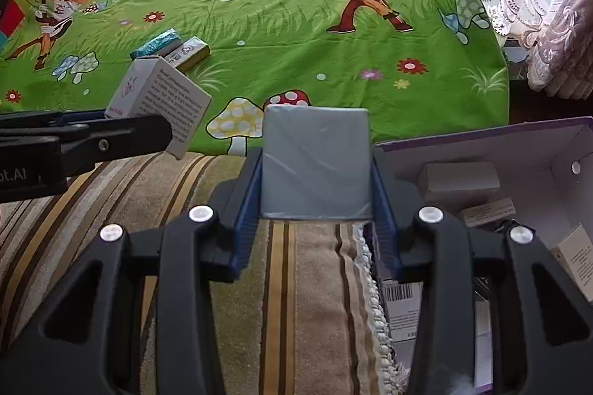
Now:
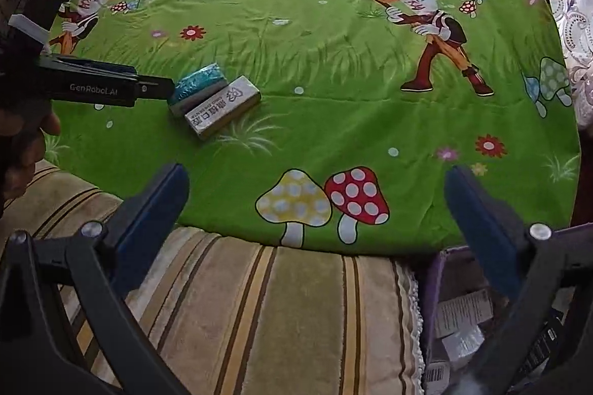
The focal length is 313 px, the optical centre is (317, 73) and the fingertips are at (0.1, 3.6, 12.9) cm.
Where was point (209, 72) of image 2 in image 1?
[166, 36]
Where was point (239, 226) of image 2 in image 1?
[194, 144]
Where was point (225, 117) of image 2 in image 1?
[180, 66]
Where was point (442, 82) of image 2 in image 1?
[364, 25]
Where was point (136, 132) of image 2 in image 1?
[109, 94]
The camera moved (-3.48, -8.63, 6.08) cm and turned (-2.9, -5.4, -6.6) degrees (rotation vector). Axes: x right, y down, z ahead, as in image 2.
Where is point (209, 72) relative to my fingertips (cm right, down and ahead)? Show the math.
Match in image 1: (166, 36)
Lens distortion: too large to triangulate
Depth: about 32.0 cm
Right of the camera: about -11.6 cm
Down from the camera: about -0.1 cm
From the fingertips = (right, down, depth) - fingertips = (-11.6, -0.1, 32.0) - (0.1, 3.6, 12.9) = (-11.7, -3.7, 19.1) cm
Would closing now pinch that exact spot? no
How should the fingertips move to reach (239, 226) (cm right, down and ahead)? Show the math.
Match in image 1: (194, 144)
Lens distortion: too large to triangulate
Depth: about 23.8 cm
Right of the camera: about -6.6 cm
Down from the camera: about 13.1 cm
From the fingertips = (right, down, depth) - fingertips = (-6.6, 13.1, 23.8) - (0.1, 3.6, 12.9) = (-6.7, 9.5, 10.9) cm
Would closing now pinch that exact spot? no
